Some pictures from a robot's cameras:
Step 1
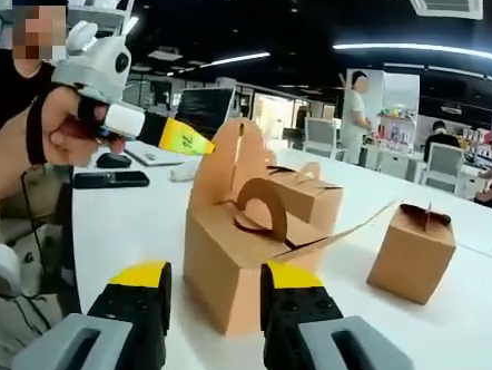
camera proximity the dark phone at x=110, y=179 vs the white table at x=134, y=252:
The white table.
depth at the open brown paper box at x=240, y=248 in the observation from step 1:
16.8 centimetres.
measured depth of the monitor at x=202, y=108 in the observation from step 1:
83.4 centimetres.
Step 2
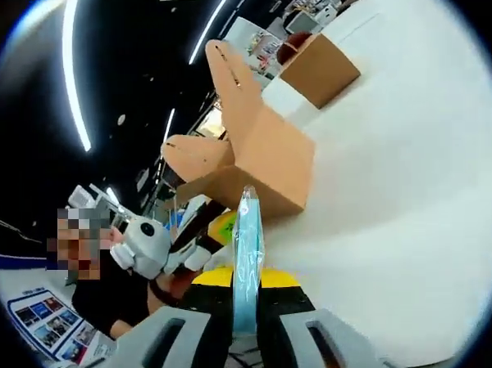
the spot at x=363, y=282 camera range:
7.5 centimetres.
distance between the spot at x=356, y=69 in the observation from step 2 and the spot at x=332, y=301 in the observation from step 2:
27.4 centimetres.
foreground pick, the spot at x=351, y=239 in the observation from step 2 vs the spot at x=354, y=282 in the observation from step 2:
The spot at x=354, y=282 in the observation from step 2.
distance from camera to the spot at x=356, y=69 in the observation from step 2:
16.6 centimetres.
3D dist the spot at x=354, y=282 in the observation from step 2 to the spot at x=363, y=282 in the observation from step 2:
0.6 centimetres.
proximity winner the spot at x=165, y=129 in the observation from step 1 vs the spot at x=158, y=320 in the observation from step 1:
The spot at x=158, y=320 in the observation from step 1.
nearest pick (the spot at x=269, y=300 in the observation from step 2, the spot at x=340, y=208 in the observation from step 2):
The spot at x=269, y=300 in the observation from step 2.
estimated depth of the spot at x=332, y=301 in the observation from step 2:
8.5 centimetres.
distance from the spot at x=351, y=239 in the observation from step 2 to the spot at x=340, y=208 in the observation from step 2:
3.1 centimetres.
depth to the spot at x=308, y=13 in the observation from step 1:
269.0 centimetres.
